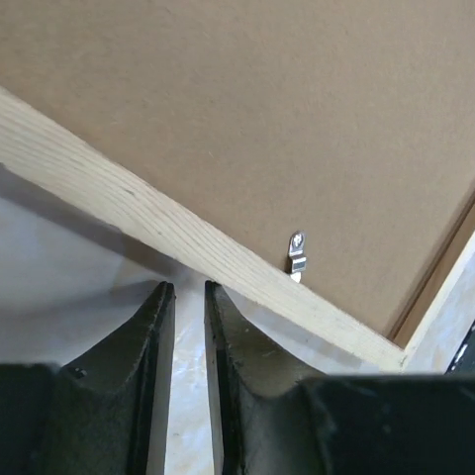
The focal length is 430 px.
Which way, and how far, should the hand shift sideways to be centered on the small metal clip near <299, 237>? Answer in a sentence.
It comes to 4.5 cm right.

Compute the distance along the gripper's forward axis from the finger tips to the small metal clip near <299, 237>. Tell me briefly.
Looks like 3.1 cm.

